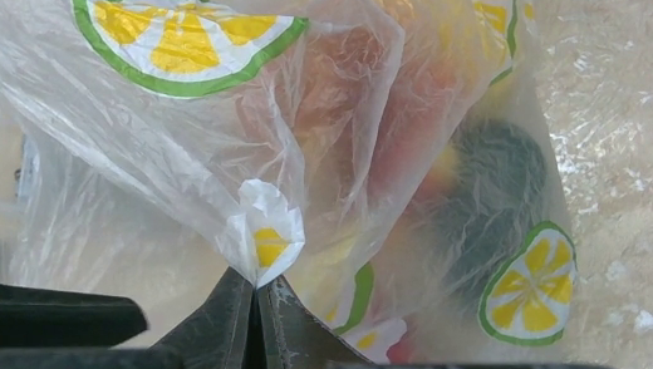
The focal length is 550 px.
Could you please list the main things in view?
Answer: Produce-filled plastic bag, black gripper, pale mottled surface
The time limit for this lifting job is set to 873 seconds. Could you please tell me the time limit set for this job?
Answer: 873 seconds
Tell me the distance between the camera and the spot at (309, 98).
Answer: approximately 14.5 centimeters
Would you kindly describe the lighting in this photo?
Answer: The scene is brightly lit, with shiny highlights on the pale surface at the right.
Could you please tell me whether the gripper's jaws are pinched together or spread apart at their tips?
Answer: Pinched together
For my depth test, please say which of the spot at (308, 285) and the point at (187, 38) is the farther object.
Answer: the spot at (308, 285)
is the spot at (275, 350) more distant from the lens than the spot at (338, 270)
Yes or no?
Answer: no
